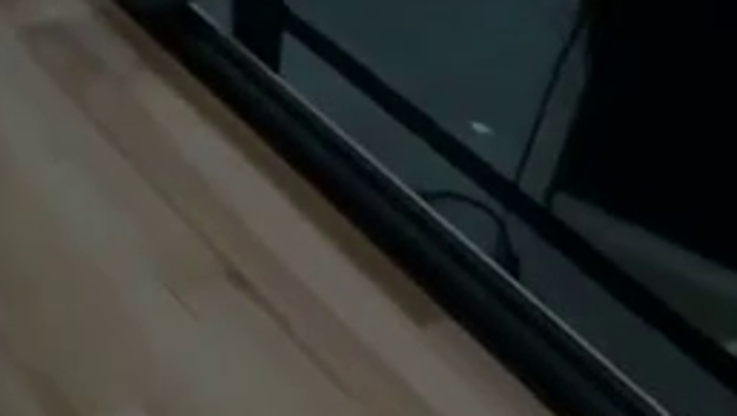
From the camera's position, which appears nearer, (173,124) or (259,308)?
(259,308)

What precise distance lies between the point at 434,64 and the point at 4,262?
6.302 feet

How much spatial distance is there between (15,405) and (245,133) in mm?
193

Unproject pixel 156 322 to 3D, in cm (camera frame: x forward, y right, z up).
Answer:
(36.6, -8.4, -4.6)

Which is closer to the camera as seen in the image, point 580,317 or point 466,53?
point 580,317

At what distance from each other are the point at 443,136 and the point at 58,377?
165.1cm

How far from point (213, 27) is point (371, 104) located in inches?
61.54

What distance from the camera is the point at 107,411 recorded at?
0.329 meters

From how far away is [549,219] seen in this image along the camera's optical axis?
1.802 m

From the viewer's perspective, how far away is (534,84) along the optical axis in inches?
87.84

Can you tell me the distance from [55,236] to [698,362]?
4.653ft

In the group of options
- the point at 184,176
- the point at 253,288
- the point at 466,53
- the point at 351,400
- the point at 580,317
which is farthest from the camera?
the point at 466,53

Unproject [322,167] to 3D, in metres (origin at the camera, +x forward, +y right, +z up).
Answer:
(0.442, -0.022, 0.018)

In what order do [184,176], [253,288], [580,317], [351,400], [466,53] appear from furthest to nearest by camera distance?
[466,53], [580,317], [184,176], [253,288], [351,400]

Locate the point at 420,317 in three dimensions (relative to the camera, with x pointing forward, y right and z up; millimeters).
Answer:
(391, 22, -47)

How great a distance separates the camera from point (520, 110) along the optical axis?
213.5 cm

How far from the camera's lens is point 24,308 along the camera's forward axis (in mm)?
361

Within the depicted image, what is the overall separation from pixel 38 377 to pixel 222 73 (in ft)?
0.680

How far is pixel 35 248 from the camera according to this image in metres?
0.388

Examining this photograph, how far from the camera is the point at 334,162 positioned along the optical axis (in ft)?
1.459

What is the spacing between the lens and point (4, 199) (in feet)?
1.339

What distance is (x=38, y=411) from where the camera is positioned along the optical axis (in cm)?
32.4

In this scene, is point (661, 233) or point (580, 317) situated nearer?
point (580, 317)
